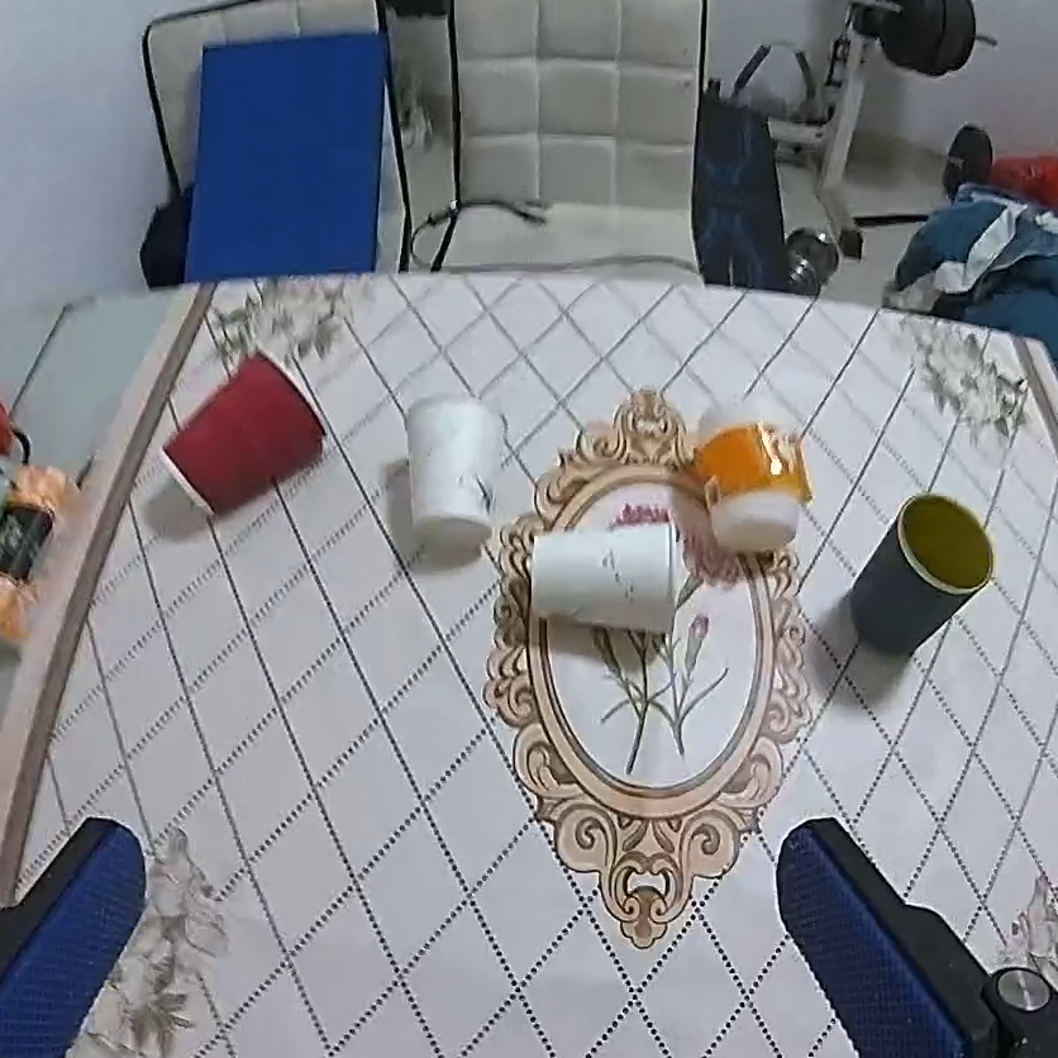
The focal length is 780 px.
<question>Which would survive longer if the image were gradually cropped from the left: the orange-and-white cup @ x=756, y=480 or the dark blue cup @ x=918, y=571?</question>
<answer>the dark blue cup</answer>
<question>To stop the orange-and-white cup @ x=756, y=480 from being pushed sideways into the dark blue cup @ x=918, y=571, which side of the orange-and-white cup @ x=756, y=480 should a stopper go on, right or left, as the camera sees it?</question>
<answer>right</answer>
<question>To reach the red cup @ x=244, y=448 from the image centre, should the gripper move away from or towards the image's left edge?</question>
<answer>towards</answer>
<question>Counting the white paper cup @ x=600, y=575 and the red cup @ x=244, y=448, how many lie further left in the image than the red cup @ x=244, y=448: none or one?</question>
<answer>none</answer>
